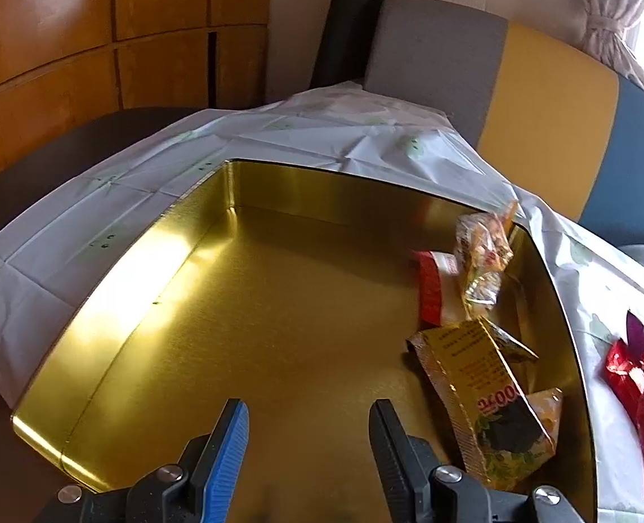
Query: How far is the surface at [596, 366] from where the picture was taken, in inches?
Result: The camera is 8.6in from the surface at [596, 366].
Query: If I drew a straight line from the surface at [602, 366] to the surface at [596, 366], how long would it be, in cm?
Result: Roughly 0.9cm.
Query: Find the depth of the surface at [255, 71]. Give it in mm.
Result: Somewhere near 1247mm.
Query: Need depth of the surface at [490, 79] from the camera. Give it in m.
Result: The camera is 0.807m from the surface at [490, 79].
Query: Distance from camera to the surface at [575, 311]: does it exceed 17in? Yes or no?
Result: no
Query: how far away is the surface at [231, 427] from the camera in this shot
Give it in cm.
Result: 9.2cm or so.
